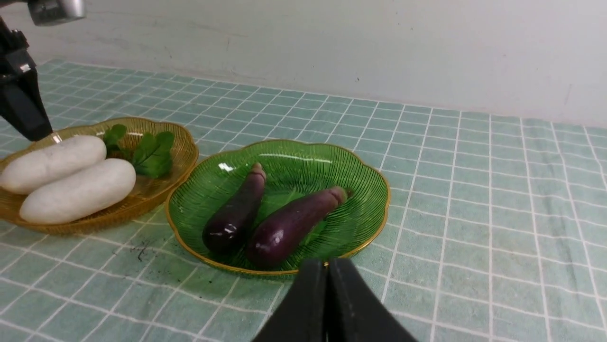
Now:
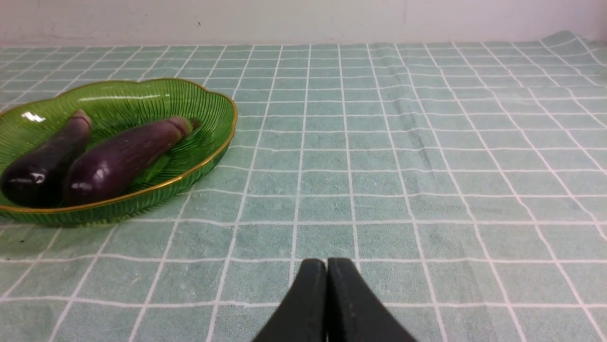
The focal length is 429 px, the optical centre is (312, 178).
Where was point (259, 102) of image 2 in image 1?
[405, 174]
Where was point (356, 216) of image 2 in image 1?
[494, 330]
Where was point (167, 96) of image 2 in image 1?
[328, 161]
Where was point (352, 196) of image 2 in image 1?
[491, 305]
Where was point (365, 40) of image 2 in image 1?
[519, 113]
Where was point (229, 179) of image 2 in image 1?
[376, 259]
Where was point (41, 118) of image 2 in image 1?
[229, 168]
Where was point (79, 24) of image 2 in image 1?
[256, 67]
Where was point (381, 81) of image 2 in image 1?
[532, 170]
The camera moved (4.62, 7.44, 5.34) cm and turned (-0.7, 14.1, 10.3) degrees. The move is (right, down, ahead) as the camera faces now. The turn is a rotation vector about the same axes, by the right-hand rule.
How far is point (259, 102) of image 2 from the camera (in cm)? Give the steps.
Match in image 1: (405, 174)
Lens distortion: small
Corrected for the turn = (405, 174) rotated by (0.7, -14.1, -10.3) degrees = (296, 162)
Disparity in y = 162 - 102 = 60 px
Pixels from centre = 162 - 178 = -16 px
Depth = (focal length * move down - pixels from centre * move ahead) / disparity = (429 * 7.44 - (-16) * 5.34) / 60 = (3191.76 - (-85.44)) / 60 = 3277.2 / 60 = 54.6 cm
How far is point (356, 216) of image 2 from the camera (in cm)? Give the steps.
Match in image 1: (494, 330)
Lens distortion: small
Corrected for the turn = (494, 330) rotated by (0.7, -14.1, -10.3) degrees = (400, 290)
Disparity in y = 290 - 216 = 74 px
Pixels from centre = 290 - 178 = 112 px
Depth = (focal length * move down - pixels from centre * move ahead) / disparity = (429 * 7.44 - 112 * 5.34) / 74 = (3191.76 - 598.08) / 74 = 2593.68 / 74 = 35.0 cm
